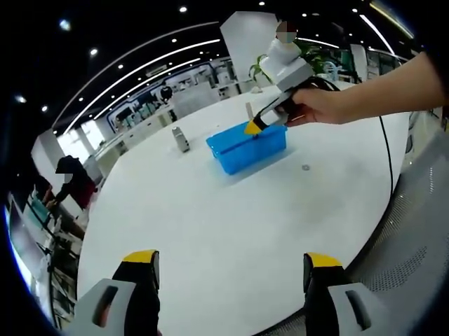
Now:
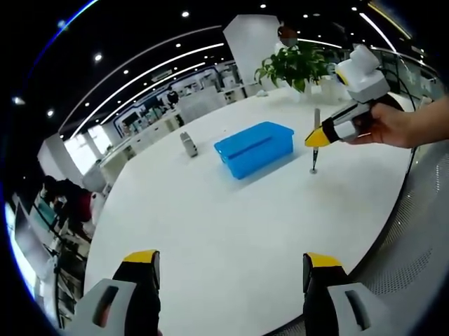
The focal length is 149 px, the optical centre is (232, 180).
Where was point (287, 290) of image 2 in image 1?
[279, 287]
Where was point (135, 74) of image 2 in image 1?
[130, 69]
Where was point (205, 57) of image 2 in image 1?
[201, 52]
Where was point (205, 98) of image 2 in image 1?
[199, 94]
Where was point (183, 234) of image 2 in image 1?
[174, 229]
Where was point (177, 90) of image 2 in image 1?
[171, 85]
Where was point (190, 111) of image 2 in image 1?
[183, 107]
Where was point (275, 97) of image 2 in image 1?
[269, 94]
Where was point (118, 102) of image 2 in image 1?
[112, 97]
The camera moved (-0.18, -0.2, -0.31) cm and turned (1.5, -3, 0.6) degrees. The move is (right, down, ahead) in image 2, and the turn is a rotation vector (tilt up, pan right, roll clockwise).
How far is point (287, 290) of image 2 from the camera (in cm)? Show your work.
Same point in image 1: (279, 287)
Lens distortion: too large to triangulate
Depth ≈ 13.1 cm
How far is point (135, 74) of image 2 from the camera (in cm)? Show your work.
Same point in image 1: (130, 69)
Lens distortion: too large to triangulate
Depth ≈ 260.7 cm
